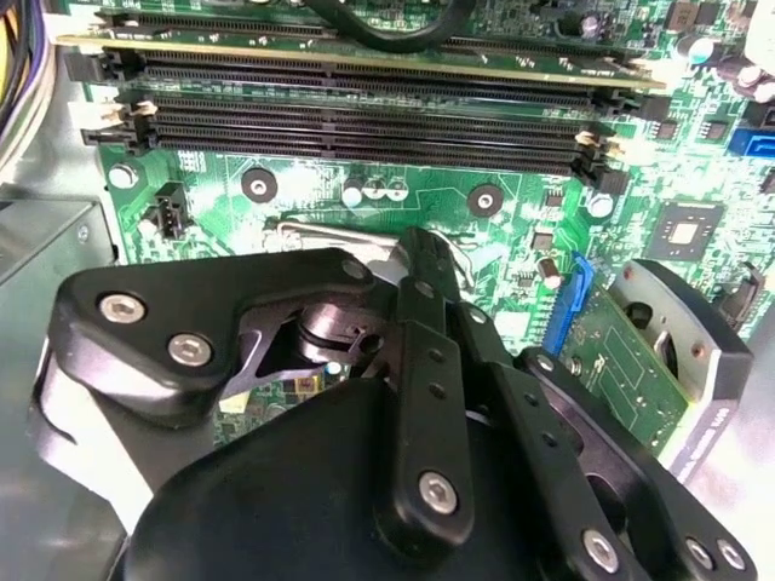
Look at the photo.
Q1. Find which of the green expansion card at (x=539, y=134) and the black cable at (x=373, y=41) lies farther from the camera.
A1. The green expansion card

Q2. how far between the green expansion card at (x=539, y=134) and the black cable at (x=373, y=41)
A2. Approx. 2.5 inches

